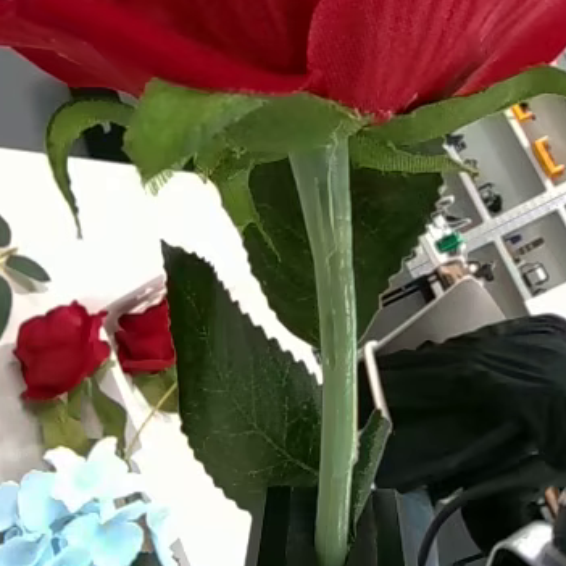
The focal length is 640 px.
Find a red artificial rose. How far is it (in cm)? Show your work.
Position in the image: (60, 349)
Opposite edges: (55, 309), (70, 388)
Span in pixels = √((70 − 55)² + (388 − 309)²) = 80 px
Physical span ≈ 6.4 cm
Distance = focal length × physical span / span in pixels = 640 × 6.4 / 80 = 51.2 cm
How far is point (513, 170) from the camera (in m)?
5.68
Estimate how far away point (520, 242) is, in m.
5.59
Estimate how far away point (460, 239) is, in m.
2.98
